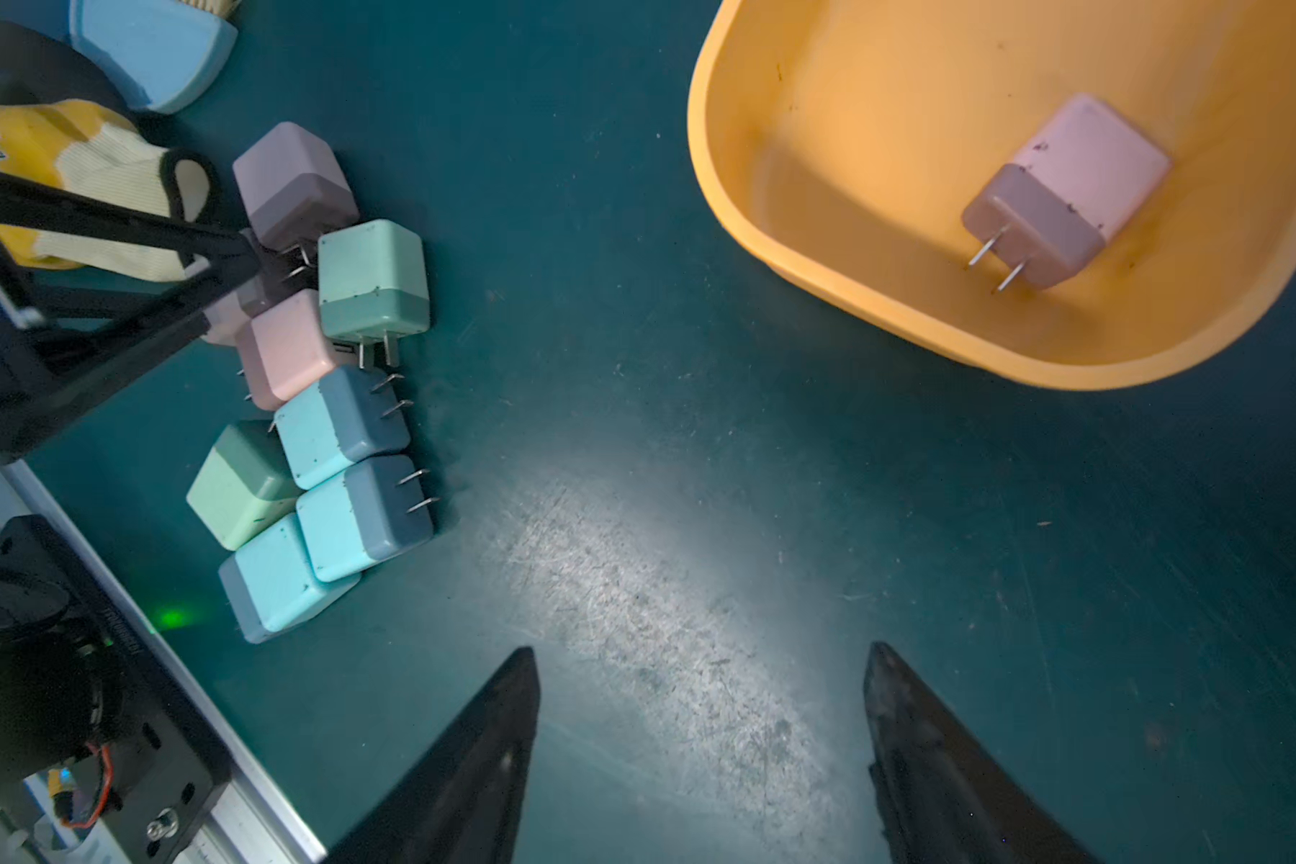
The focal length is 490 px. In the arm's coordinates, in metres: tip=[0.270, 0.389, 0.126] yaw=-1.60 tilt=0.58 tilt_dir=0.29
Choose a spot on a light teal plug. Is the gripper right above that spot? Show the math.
Light teal plug: at (371, 271)
Going straight down, the gripper lands at: (756, 566)
Gap right in the image ≈ -0.172 m
Gap up in the image ≈ 0.119 m
Image right, in the arm's axes = (cos(yaw), sin(yaw)) = (cos(-1.60), sin(-1.60)) = (-0.029, -1.000)
Image up, in the arm's axes = (-sin(yaw), cos(yaw)) = (1.000, -0.029)
Move = gap right × image right + gap up × image up = -0.172 × (-0.029, -1.000) + 0.119 × (1.000, -0.029) = (0.124, 0.169) m
Goal = tip + move = (0.270, 0.389) + (0.124, 0.169) = (0.394, 0.558) m
Distance to move = √(0.124² + 0.169²) = 0.210 m
Lined up (within 0.02 m)? 0.210 ≥ 0.02, so no
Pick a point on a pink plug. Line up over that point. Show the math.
Pink plug: at (1082, 175)
Going straight down, the gripper lands at: (756, 566)
Gap right in the image ≈ 0.110 m
Gap up in the image ≈ 0.130 m
Image right, in the arm's axes = (cos(yaw), sin(yaw)) = (cos(-1.60), sin(-1.60)) = (-0.029, -1.000)
Image up, in the arm's axes = (-sin(yaw), cos(yaw)) = (1.000, -0.029)
Move = gap right × image right + gap up × image up = 0.110 × (-0.029, -1.000) + 0.130 × (1.000, -0.029) = (0.127, -0.114) m
Goal = tip + move = (0.270, 0.389) + (0.127, -0.114) = (0.397, 0.275) m
Distance to move = √(0.127² + (-0.114)²) = 0.171 m
Already lined up (within 0.02 m)? 0.171 ≥ 0.02, so no
